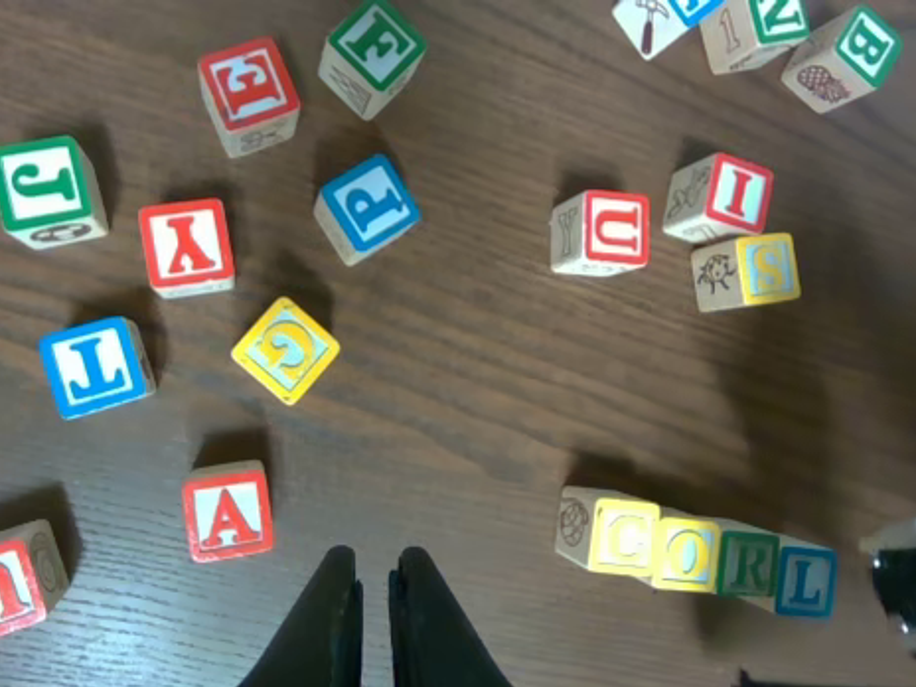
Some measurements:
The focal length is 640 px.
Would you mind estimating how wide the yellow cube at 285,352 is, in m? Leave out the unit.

0.030

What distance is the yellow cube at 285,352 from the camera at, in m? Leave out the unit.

0.238

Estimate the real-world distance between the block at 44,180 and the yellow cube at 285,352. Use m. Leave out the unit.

0.103

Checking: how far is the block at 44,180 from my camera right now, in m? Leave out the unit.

0.223

